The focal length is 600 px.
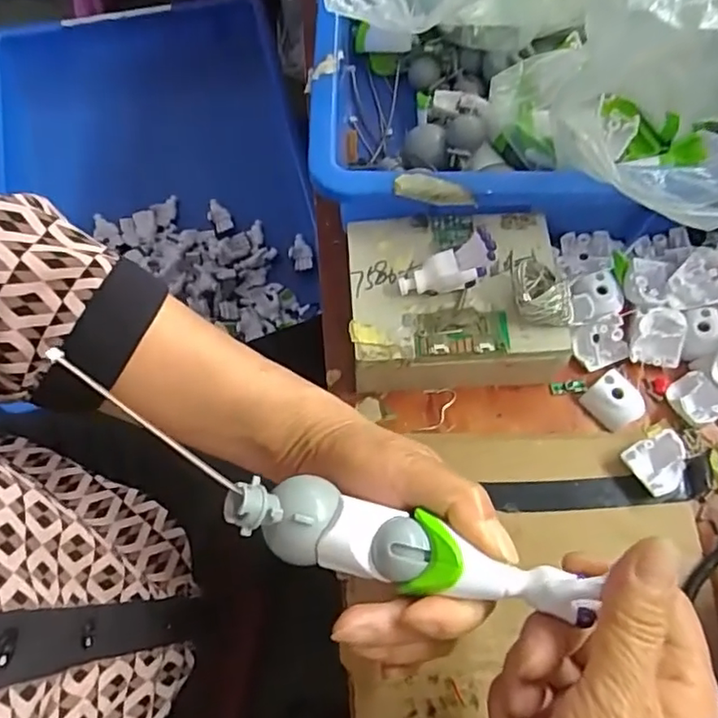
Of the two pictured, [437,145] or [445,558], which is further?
[437,145]

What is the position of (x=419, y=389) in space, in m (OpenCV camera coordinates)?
(0.037, 0.019, 0.374)

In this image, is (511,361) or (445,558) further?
(511,361)

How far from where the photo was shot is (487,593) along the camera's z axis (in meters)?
0.233

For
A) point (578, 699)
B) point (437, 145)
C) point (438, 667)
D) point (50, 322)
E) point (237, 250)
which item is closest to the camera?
point (578, 699)

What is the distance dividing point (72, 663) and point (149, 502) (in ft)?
0.448

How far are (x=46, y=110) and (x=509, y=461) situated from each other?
35.87 inches

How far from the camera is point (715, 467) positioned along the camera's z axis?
0.352 metres

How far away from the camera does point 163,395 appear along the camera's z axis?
0.956ft

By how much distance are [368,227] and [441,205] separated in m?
0.046

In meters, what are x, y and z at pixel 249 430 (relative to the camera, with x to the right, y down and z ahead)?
(-0.053, 0.035, 0.295)

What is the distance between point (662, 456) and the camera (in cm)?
33.8

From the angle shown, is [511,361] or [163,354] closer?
[163,354]

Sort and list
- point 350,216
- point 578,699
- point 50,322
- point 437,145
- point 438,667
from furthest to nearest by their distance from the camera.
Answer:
point 437,145
point 350,216
point 438,667
point 50,322
point 578,699

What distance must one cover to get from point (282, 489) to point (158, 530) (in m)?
0.155

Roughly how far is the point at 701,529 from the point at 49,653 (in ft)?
1.082

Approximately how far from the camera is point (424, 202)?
35.0cm

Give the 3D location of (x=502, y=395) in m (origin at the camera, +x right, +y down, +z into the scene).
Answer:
(0.089, 0.023, 0.376)

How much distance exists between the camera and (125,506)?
14.80 inches

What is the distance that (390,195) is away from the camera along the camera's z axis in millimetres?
346

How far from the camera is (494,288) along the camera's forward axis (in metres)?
0.347

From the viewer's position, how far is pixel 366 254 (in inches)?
14.04

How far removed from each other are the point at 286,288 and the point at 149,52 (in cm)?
45.2
